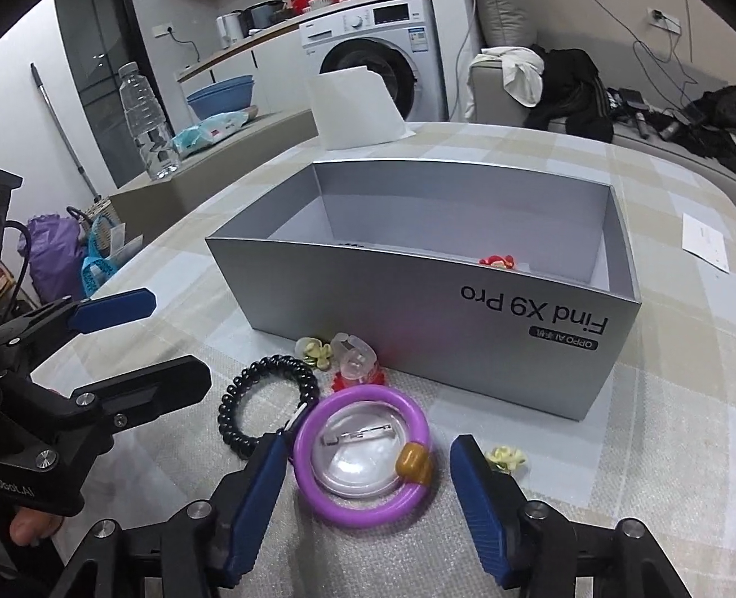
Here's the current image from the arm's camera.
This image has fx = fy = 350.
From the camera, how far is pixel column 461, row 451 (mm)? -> 100 mm from the camera.
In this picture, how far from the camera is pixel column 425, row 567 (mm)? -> About 88 mm.
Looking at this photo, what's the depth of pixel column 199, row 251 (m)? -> Depth: 0.304 m.
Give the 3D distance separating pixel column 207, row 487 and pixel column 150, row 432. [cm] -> That's roughly 5.6 cm.
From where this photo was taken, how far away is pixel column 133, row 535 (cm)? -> Roughly 5.4 cm.
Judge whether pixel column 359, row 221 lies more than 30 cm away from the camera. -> no
